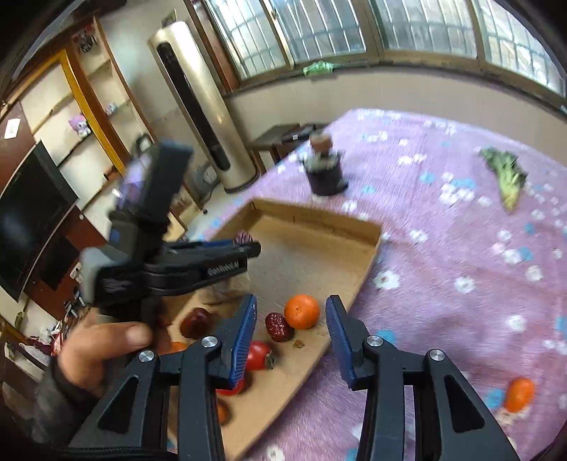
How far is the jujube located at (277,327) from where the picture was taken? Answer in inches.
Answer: The depth is 7.7 in.
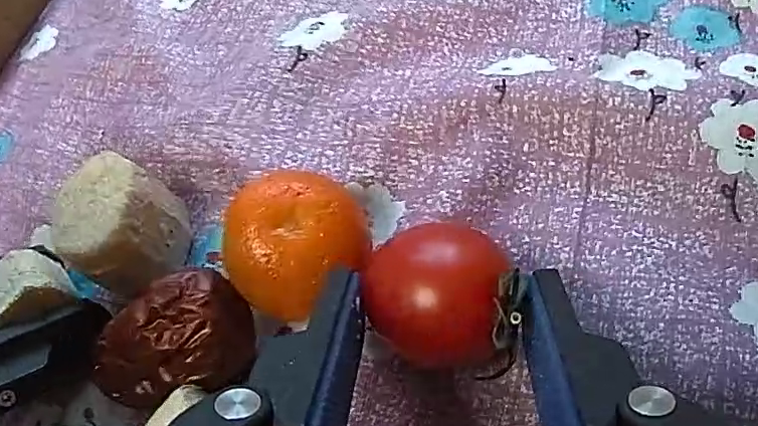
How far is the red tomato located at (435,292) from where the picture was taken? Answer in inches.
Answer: The depth is 4.3 in.
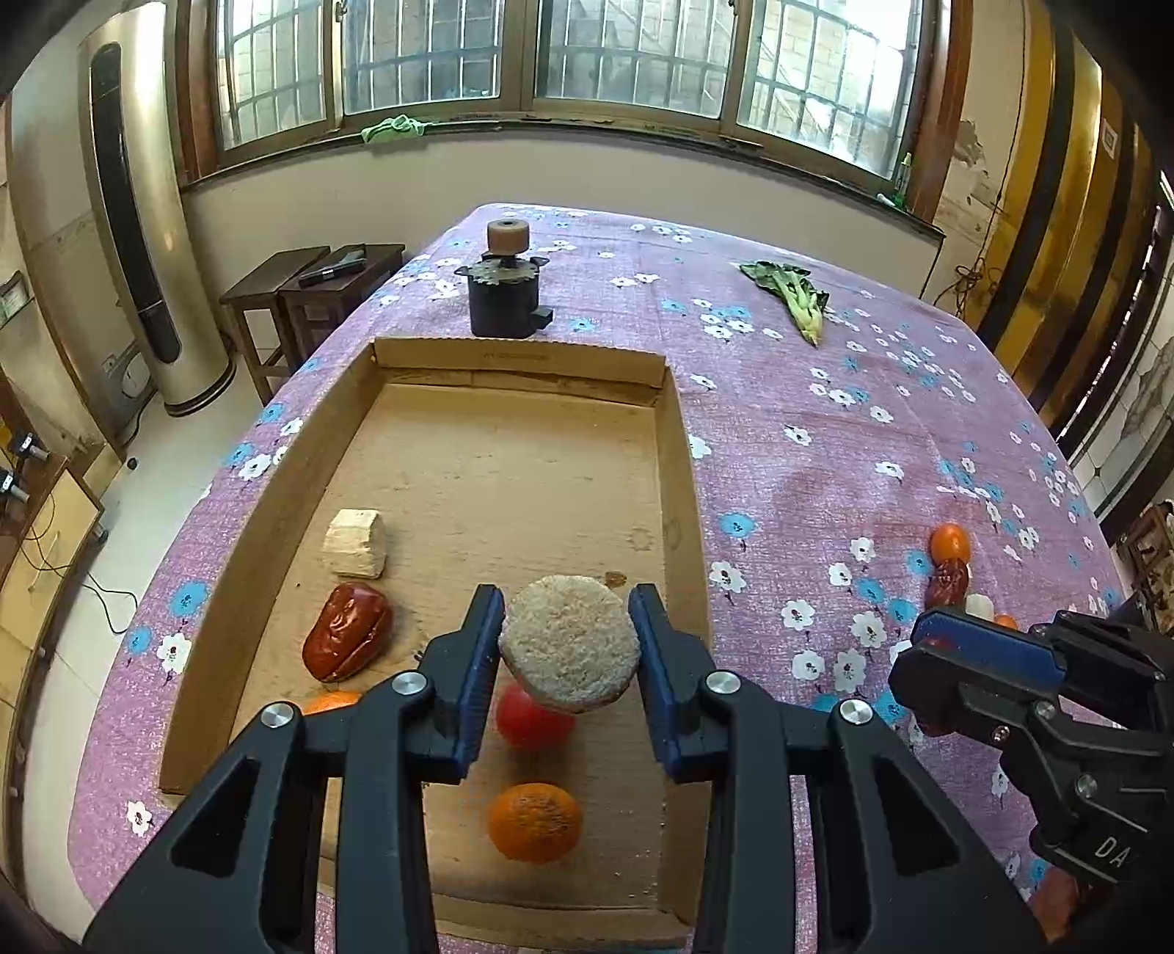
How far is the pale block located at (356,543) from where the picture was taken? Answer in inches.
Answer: The depth is 7.2 in.
